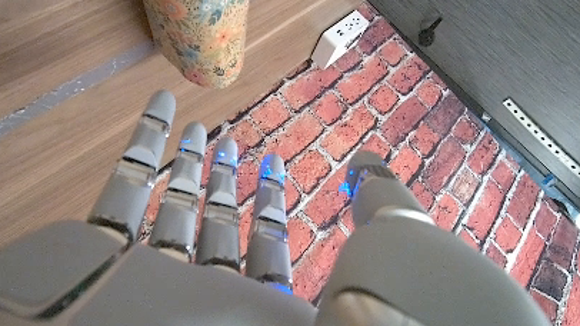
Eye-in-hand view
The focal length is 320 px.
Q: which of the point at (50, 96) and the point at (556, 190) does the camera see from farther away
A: the point at (556, 190)
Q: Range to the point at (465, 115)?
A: 37 inches
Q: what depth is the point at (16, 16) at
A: 8 inches
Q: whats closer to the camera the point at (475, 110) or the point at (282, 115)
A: the point at (282, 115)
